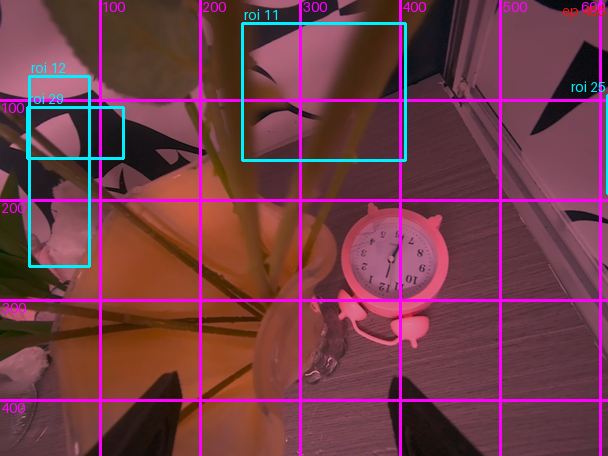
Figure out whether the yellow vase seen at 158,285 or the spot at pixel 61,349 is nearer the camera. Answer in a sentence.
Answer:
In this photo, of the spot at pixel 61,349 and the yellow vase seen at 158,285, the one closer to the camera is the spot at pixel 61,349.
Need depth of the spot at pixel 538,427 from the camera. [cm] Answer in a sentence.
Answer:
From the viewpoint of this photo, the spot at pixel 538,427 is 23.1 cm away.
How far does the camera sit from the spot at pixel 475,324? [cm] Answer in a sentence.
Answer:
Measured from the camera, the spot at pixel 475,324 is 27.3 cm away.
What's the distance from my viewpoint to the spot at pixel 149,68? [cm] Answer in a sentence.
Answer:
Judging by eye, the spot at pixel 149,68 is 8.7 cm from the camera.
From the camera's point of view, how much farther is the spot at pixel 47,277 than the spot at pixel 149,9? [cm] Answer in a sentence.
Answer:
The range offset of the spot at pixel 47,277 beyond the spot at pixel 149,9 is 16.3 cm.
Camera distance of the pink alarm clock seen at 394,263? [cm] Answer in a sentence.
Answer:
The estimated depth of the pink alarm clock seen at 394,263 from the camera is 29.2 cm.
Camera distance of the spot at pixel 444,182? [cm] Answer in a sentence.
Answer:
The spot at pixel 444,182 appears at a camera distance of 34.3 cm.
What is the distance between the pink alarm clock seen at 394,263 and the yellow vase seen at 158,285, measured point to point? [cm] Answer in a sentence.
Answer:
Measured point to point, the pink alarm clock seen at 394,263 and the yellow vase seen at 158,285 are 22.6 cm apart.
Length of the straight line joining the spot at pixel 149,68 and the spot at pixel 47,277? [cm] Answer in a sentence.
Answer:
The spot at pixel 149,68 and the spot at pixel 47,277 are 26.4 cm apart.
